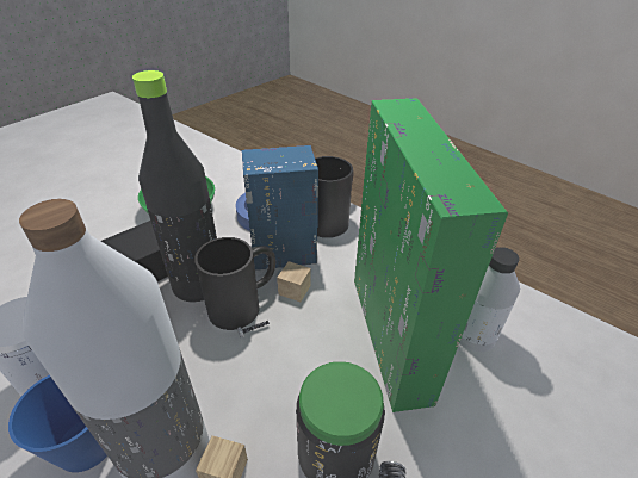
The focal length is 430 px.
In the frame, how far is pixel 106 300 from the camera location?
0.884 feet

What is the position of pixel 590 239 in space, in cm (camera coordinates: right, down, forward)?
(137.6, 0.1, 219.9)

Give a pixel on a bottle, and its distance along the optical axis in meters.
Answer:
(173,188), 0.489 meters

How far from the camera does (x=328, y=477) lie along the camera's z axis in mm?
395

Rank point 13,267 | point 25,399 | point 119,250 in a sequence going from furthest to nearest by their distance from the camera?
point 13,267 → point 119,250 → point 25,399

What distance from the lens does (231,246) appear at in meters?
0.565

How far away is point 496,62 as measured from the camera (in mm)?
2591

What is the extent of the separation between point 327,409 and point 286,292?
0.845 ft

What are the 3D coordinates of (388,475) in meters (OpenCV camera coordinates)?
(0.065, 0.223, 0.405)

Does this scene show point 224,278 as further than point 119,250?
No

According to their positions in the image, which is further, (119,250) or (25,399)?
(119,250)

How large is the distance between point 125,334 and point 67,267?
55mm

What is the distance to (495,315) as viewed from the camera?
504 millimetres

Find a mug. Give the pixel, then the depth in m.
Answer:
[233,289], 0.524 m

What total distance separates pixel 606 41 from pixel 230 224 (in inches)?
91.86

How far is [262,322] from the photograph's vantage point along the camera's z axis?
0.570 meters

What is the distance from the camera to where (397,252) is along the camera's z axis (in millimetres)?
417

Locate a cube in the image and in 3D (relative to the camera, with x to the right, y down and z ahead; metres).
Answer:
[222, 465], at (-0.092, 0.215, 0.407)

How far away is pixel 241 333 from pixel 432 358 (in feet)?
0.810

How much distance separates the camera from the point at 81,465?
1.383 feet

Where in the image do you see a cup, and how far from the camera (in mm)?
[51, 427], 443 mm
